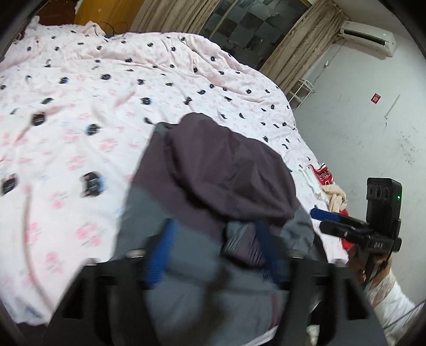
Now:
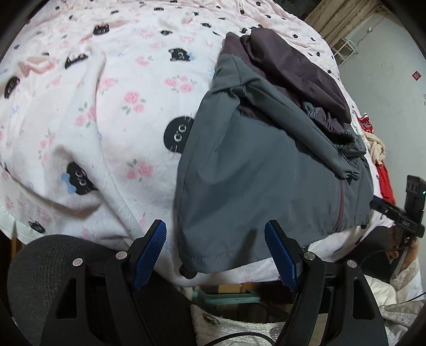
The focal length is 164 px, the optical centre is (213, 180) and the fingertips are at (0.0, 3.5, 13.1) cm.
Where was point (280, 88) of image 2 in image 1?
[199, 216]
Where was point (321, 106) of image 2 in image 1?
[250, 220]
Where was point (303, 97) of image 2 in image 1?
[228, 217]
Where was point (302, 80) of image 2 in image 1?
[227, 196]
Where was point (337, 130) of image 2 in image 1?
[262, 258]
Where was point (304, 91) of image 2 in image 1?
[227, 213]
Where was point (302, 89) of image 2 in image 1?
[225, 212]
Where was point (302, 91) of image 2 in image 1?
[224, 214]
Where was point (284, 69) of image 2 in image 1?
[206, 183]
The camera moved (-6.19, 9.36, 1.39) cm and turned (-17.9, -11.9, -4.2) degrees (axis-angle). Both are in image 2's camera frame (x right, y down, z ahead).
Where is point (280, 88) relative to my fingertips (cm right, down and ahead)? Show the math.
Same point in image 1: (199, 216)
Lens distortion: too large to triangulate
Depth by eye: about 16.8 cm
Right of the camera: about 8.3 cm
Down from the camera: about -11.3 cm
From the fingertips = (right, down, depth) - fingertips = (8.3, -11.3, 16.8) - (0.0, 3.5, 13.1) = (8.3, -14.8, 3.7) cm
Between the fingers? no
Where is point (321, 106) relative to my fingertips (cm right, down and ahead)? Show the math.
Same point in image 1: (250, 220)
Lens distortion: too large to triangulate
Depth by eye: about 16.5 cm
Right of the camera: about 14.1 cm
Down from the camera: about -9.7 cm
From the fingertips = (right, down, depth) - fingertips = (14.1, -9.7, 16.5) - (0.0, 3.5, 13.1) = (14.1, -13.2, 3.4) cm
Between the fingers? no
